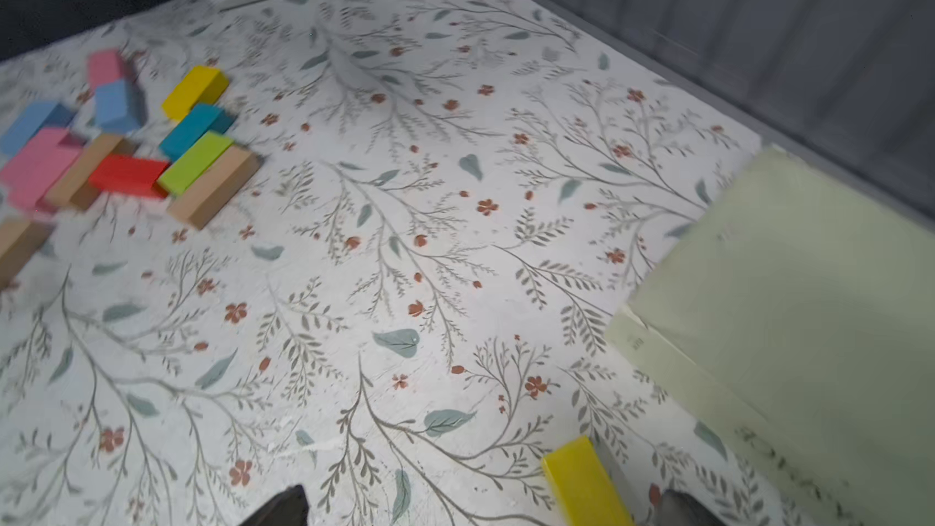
If something struck the green block at column 180, row 174 on its left as seen in the photo, would the green block at column 180, row 174 move toward the edge or the middle of the frame? -> the middle
Would a gripper entering from the left border of the photo reach the red block at column 125, row 174 sooner than one entering from the right border? -> yes
